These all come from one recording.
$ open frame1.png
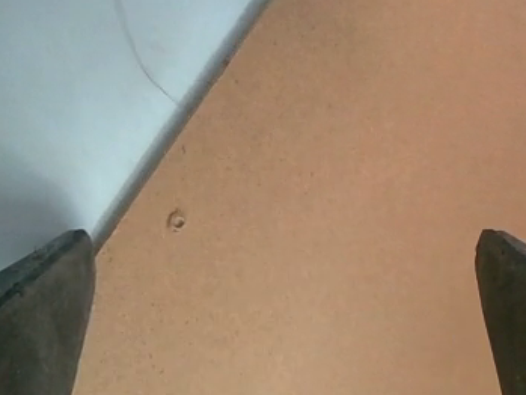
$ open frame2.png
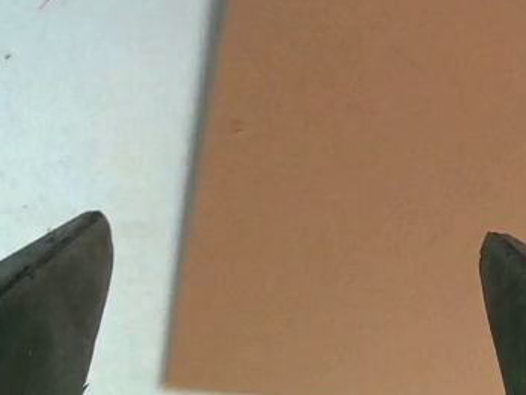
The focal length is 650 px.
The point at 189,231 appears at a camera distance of 11 inches.
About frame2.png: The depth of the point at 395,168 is 11 inches.
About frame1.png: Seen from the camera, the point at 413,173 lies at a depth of 9 inches.
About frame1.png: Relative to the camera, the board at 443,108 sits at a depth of 9 inches.
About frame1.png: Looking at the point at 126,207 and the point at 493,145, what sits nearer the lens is the point at 126,207.
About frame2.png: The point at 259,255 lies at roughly 11 inches from the camera.
